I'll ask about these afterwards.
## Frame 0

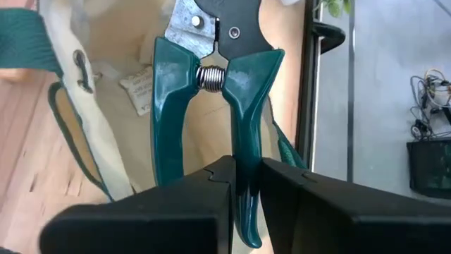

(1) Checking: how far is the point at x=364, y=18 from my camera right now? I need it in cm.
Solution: about 215.6 cm
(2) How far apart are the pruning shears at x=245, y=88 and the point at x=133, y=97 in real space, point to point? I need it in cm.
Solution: about 18.0 cm
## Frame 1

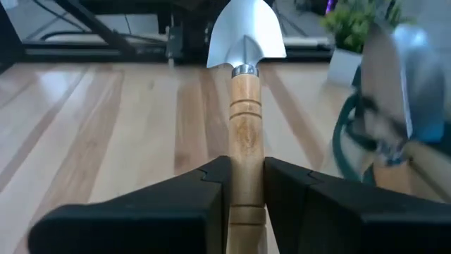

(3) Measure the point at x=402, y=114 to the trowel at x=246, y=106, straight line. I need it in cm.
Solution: about 8.8 cm
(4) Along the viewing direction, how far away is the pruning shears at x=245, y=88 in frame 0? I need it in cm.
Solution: about 11.1 cm
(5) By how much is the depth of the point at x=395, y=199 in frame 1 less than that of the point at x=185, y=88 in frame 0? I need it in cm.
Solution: 6.6 cm
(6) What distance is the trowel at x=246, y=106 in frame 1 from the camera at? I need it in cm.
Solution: about 11.1 cm
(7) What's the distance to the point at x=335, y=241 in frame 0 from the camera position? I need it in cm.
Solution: about 4.2 cm
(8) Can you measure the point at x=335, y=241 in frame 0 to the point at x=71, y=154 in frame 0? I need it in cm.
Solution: about 24.7 cm
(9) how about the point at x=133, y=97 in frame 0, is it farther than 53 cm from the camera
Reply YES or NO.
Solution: NO
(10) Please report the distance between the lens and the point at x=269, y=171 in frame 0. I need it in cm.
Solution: about 9.0 cm
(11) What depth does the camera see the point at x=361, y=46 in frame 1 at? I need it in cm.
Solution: about 41.5 cm
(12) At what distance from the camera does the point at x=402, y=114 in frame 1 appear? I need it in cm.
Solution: about 12.4 cm
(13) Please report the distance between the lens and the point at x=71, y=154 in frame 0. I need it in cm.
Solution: about 22.1 cm
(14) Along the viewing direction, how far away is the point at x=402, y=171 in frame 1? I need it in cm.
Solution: about 14.1 cm
